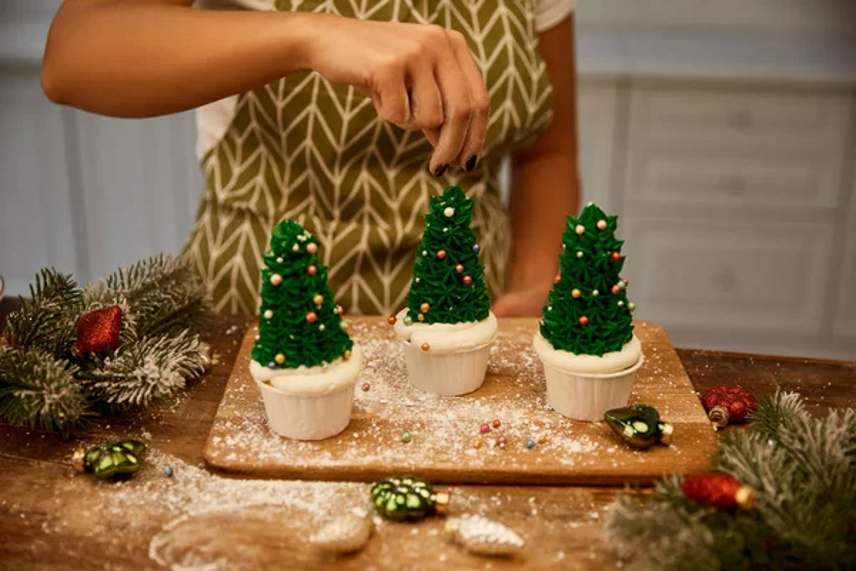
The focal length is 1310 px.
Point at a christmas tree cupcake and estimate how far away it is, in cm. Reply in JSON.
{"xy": [588, 323], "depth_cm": 83.8}
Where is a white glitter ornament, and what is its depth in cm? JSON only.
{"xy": [484, 536], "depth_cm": 71.5}
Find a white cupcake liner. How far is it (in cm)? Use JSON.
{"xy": [307, 411], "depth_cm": 81.3}
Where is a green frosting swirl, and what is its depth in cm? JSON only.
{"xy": [297, 304], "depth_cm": 80.1}
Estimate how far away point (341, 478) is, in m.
0.793
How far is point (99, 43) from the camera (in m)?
0.926
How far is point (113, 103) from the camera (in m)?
0.953
